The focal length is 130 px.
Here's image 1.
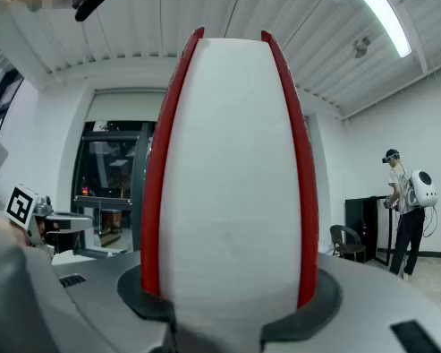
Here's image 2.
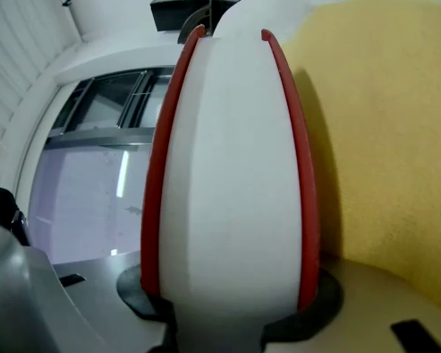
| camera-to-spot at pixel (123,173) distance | 1.12 meters |
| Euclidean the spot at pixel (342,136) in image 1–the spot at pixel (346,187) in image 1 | 1.10 meters |
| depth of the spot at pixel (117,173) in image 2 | 1.12 meters |
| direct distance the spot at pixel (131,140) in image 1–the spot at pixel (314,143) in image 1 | 2.95 meters |
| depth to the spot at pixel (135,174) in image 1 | 1.49 meters |
